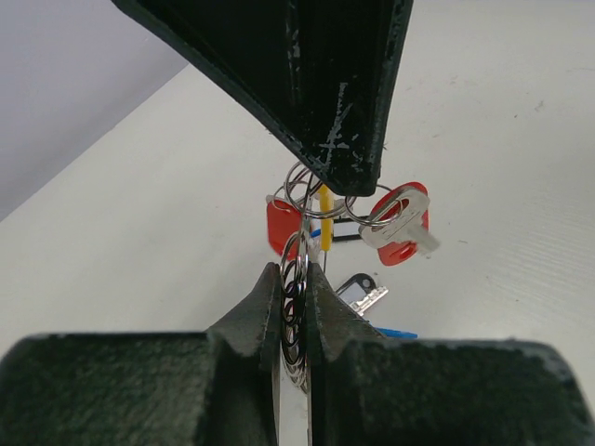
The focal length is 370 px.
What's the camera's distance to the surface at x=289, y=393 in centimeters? 25.5 cm.
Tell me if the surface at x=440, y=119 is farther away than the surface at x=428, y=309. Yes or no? Yes
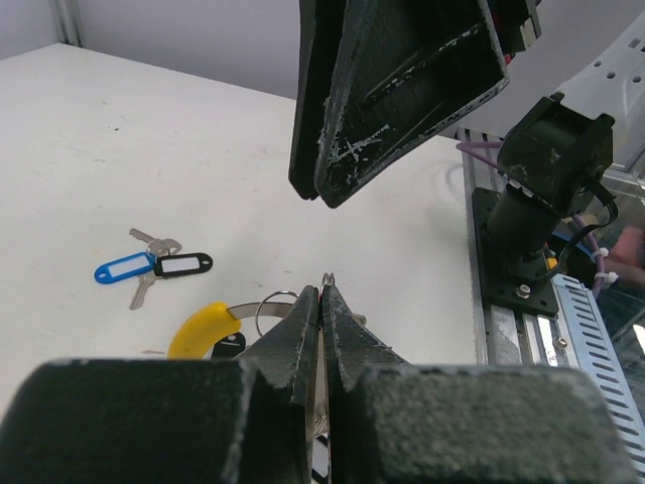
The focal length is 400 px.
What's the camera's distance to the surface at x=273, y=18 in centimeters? 62.8 cm.
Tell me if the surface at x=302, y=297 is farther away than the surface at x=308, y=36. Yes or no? No
